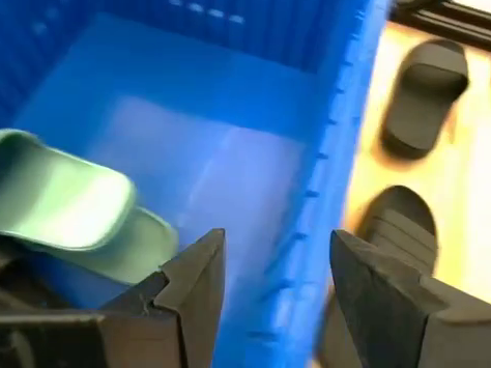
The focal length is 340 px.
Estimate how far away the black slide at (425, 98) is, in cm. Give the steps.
Actual size: about 8.6 cm
Edge pixels: (396, 82), (448, 111)
Size in pixels = sqrt((448 - 396)^2 + (111 - 82)^2) = 60 px
Distance from the camera = focal length * actual size / size in pixels = 340 * 8.6 / 60 = 48.7 cm
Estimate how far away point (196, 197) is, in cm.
42.5
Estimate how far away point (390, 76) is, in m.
0.537
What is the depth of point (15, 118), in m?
0.451
